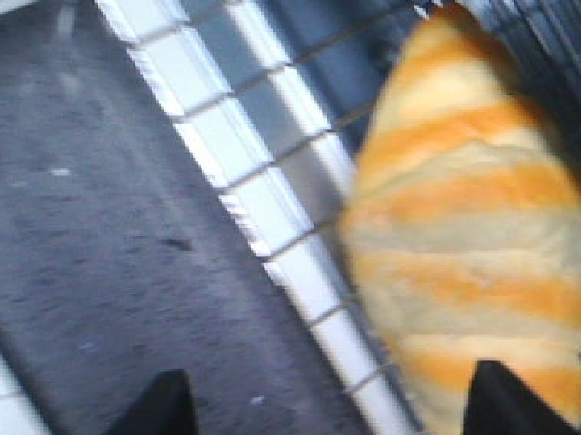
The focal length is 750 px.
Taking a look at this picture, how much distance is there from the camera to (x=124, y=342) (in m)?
0.266

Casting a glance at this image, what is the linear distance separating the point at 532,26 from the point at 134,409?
287 millimetres

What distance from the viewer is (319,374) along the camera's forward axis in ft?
0.969

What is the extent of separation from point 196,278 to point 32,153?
71 millimetres

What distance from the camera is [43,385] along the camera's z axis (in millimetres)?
255

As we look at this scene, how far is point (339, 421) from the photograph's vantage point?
0.297 metres

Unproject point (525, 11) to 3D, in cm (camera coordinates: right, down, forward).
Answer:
(10.6, -9.3, 33.4)

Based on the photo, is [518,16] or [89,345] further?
[518,16]

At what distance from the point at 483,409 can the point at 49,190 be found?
20.1 cm

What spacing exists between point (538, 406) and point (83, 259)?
20.0 cm

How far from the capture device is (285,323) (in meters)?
0.292

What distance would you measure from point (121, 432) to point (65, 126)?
0.641 feet

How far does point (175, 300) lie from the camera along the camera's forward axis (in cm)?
27.6

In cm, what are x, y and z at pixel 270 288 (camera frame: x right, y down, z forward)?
(-0.8, 2.8, 29.1)

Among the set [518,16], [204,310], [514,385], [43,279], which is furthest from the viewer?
[518,16]

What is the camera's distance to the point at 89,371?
26.0cm

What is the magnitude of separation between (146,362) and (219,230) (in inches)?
2.16

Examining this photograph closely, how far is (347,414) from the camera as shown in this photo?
0.976 ft

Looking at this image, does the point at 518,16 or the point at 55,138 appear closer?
the point at 55,138

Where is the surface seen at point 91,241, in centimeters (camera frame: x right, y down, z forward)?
(-6.9, 0.8, 26.7)

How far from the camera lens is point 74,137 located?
272mm

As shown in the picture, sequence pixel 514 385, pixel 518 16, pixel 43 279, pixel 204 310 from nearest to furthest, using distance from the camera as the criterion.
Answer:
pixel 514 385 → pixel 43 279 → pixel 204 310 → pixel 518 16

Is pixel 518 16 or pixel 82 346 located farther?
pixel 518 16
